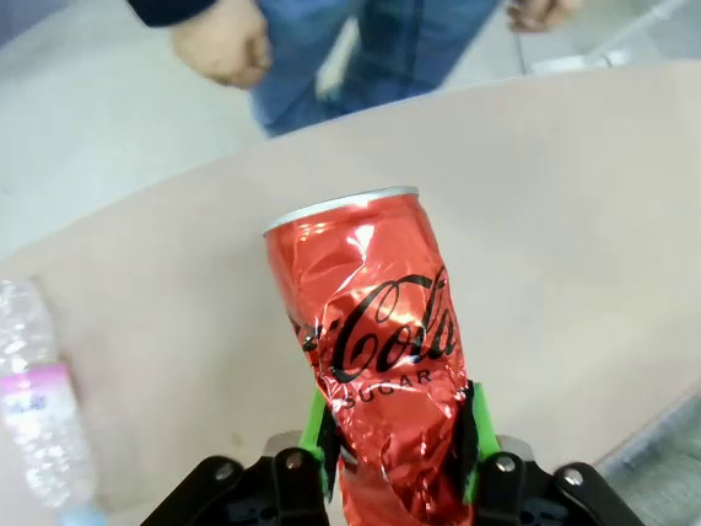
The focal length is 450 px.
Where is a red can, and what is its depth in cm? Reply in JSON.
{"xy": [357, 264], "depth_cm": 11.9}
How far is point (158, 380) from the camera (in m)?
0.261
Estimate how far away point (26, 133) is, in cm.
101.9
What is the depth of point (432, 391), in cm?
12.5
